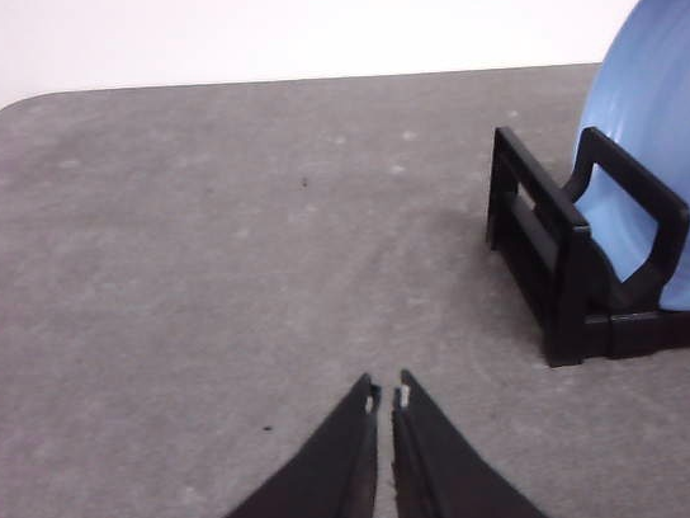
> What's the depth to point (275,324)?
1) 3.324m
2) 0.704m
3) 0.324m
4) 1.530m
3
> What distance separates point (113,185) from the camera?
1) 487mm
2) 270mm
1
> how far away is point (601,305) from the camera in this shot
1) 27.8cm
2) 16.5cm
1
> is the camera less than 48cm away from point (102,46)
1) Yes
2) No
2
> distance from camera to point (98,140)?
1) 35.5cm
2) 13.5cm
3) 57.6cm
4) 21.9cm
3
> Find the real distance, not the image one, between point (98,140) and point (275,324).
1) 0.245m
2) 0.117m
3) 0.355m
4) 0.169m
3
